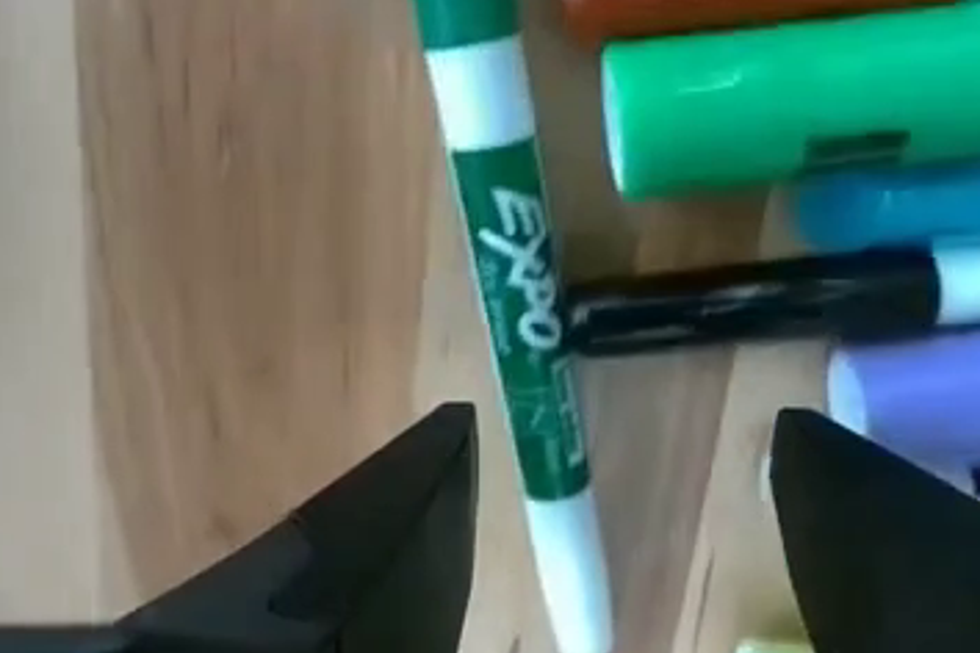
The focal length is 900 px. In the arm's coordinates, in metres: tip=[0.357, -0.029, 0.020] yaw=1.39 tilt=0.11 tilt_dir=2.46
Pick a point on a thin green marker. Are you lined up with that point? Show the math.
Thin green marker: pixel (505, 239)
Going straight down, the gripper lands at: (628, 404)
Offset right in the image ≈ -0.016 m
Offset up in the image ≈ 0.026 m
Image right, in the arm's axes = (cos(yaw), sin(yaw)) = (cos(1.39), sin(1.39)) = (0.180, 0.984)
Image up, in the arm's axes = (-sin(yaw), cos(yaw)) = (-0.984, 0.180)
Move = offset right * image right + offset up * image up = -0.016 * (0.180, 0.984) + 0.026 * (-0.984, 0.180) = (-0.028, -0.011) m
New position = tip + move = (0.357, -0.029) + (-0.028, -0.011) = (0.329, -0.040) m
Distance to move = sqrt((-0.028)^2 + (-0.011)^2) = 0.030 m
Lined up (within 0.02 m)? 0.030 >= 0.02, so no
